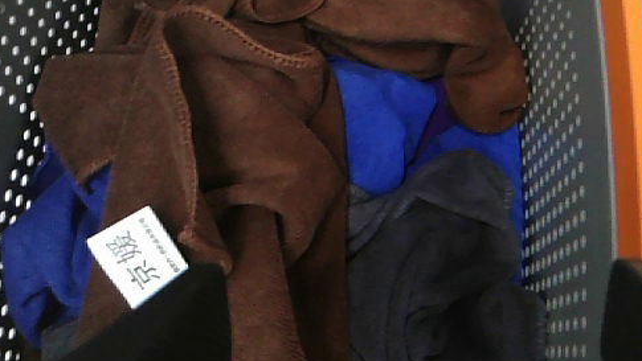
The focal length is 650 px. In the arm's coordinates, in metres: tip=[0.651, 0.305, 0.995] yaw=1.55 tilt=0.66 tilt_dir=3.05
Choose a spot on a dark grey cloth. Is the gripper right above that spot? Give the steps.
Dark grey cloth: at (438, 337)
Spot straight below the gripper: (380, 325)
Offset right in the picture ~ 0.025 m
Offset up in the picture ~ -0.004 m
Picture right, in the arm's axes = (cos(yaw), sin(yaw)) = (cos(1.55), sin(1.55)) = (0.021, 1.000)
Picture up, in the arm's axes = (-sin(yaw), cos(yaw)) = (-1.000, 0.021)
Move = offset right * picture right + offset up * picture up = 0.025 * (0.021, 1.000) + (-0.004) * (-1.000, 0.021) = (0.005, 0.025) m
New position = tip + move = (0.651, 0.305) + (0.005, 0.025) = (0.656, 0.330) m
Length of the move = sqrt(0.005**2 + 0.025**2) = 0.025 m
Lined up (within 0.02 m)? 0.025 >= 0.02, so no
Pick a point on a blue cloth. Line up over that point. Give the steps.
Blue cloth: at (377, 120)
Spot straight below the gripper: (380, 325)
Offset right in the picture ~ -0.004 m
Offset up in the picture ~ 0.103 m
Picture right, in the arm's axes = (cos(yaw), sin(yaw)) = (cos(1.55), sin(1.55)) = (0.021, 1.000)
Picture up, in the arm's axes = (-sin(yaw), cos(yaw)) = (-1.000, 0.021)
Move = offset right * picture right + offset up * picture up = -0.004 * (0.021, 1.000) + 0.103 * (-1.000, 0.021) = (-0.103, -0.002) m
New position = tip + move = (0.651, 0.305) + (-0.103, -0.002) = (0.548, 0.303) m
Length of the move = sqrt((-0.103)**2 + (-0.002)**2) = 0.103 m
Lined up to begin with (within 0.02 m)? 0.103 >= 0.02, so no
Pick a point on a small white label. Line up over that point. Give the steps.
Small white label: at (138, 257)
Spot straight below the gripper: (380, 325)
Offset right in the picture ~ -0.095 m
Offset up in the picture ~ 0.024 m
Picture right, in the arm's axes = (cos(yaw), sin(yaw)) = (cos(1.55), sin(1.55)) = (0.021, 1.000)
Picture up, in the arm's axes = (-sin(yaw), cos(yaw)) = (-1.000, 0.021)
Move = offset right * picture right + offset up * picture up = -0.095 * (0.021, 1.000) + 0.024 * (-1.000, 0.021) = (-0.026, -0.094) m
New position = tip + move = (0.651, 0.305) + (-0.026, -0.094) = (0.625, 0.211) m
Length of the move = sqrt((-0.026)**2 + (-0.094)**2) = 0.098 m
Lined up to begin with (within 0.02 m)? 0.098 >= 0.02, so no
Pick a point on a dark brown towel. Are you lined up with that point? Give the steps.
Dark brown towel: at (233, 87)
Spot straight below the gripper: (380, 325)
Offset right in the picture ~ -0.068 m
Offset up in the picture ~ 0.099 m
Picture right, in the arm's axes = (cos(yaw), sin(yaw)) = (cos(1.55), sin(1.55)) = (0.021, 1.000)
Picture up, in the arm's axes = (-sin(yaw), cos(yaw)) = (-1.000, 0.021)
Move = offset right * picture right + offset up * picture up = -0.068 * (0.021, 1.000) + 0.099 * (-1.000, 0.021) = (-0.100, -0.066) m
New position = tip + move = (0.651, 0.305) + (-0.100, -0.066) = (0.551, 0.239) m
Length of the move = sqrt((-0.100)**2 + (-0.066)**2) = 0.120 m
Lined up (within 0.02 m)? 0.120 >= 0.02, so no
